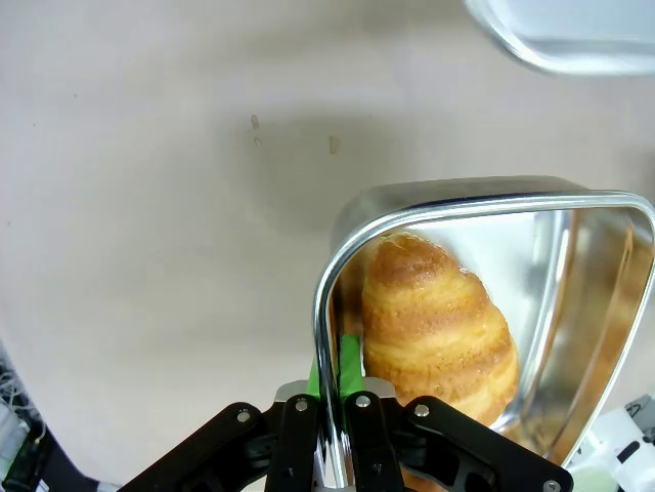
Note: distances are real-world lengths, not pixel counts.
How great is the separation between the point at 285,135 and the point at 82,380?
0.33 metres

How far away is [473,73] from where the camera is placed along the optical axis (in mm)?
250

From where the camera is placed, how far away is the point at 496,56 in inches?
9.70

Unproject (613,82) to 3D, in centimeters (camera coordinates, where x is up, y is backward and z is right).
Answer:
(16.5, -25.9, 27.8)

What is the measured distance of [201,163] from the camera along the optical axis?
255mm

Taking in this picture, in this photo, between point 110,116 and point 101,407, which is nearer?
point 110,116

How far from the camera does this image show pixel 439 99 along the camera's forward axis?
257mm

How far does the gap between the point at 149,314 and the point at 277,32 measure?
0.25 m

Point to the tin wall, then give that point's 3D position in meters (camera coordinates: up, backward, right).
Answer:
(491, 200), at (0.015, -0.102, 0.048)

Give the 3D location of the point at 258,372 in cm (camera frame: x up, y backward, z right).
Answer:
(-11.3, -33.2, -6.5)

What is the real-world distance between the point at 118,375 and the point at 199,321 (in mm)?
120

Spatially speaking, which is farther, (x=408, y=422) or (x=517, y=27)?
(x=517, y=27)

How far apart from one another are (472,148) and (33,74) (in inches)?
14.34

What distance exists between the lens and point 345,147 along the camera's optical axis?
263 millimetres

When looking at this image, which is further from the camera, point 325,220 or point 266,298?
point 266,298

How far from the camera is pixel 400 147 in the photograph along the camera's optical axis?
267 millimetres

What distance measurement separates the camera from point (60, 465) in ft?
3.68

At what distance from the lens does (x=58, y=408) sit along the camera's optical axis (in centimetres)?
33.3

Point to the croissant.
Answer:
(435,323)
